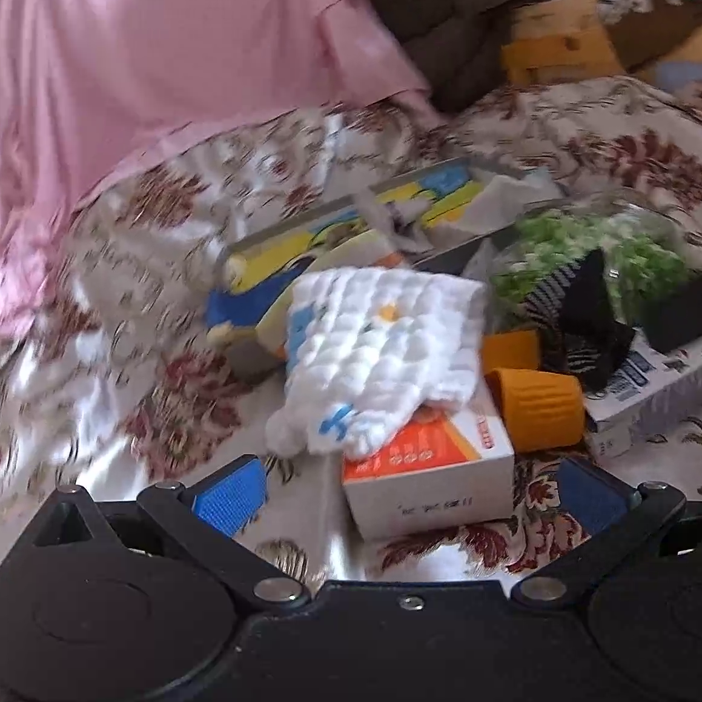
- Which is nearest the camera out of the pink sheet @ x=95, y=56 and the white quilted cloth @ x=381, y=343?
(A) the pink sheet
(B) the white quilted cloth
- B
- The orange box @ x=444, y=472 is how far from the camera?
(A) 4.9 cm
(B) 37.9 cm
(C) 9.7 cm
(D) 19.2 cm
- D
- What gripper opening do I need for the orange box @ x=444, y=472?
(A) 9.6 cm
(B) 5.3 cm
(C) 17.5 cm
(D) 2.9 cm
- B
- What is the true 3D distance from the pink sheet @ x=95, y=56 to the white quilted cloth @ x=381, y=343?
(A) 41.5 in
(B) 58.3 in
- A
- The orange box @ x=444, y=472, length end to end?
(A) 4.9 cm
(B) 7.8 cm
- B
